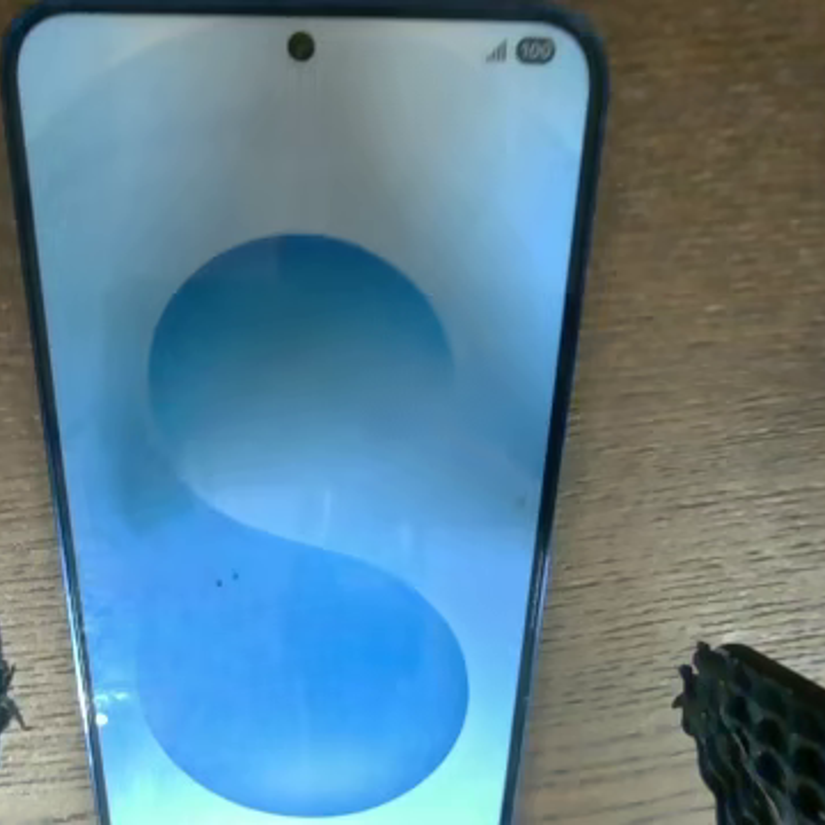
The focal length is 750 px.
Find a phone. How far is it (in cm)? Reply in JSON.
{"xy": [305, 168], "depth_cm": 9.9}
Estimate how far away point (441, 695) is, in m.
0.127
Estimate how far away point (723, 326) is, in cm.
11.2
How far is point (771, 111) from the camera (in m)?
0.102
